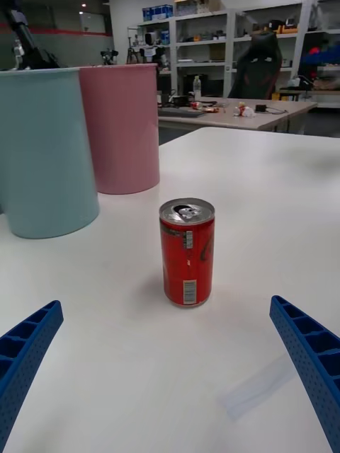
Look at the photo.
real length of the can? Tell me briefly. -> Approximately 111mm.
Teleop here, how wide is the can so I can set the jaws? Tell me briefly. -> Something like 49mm.
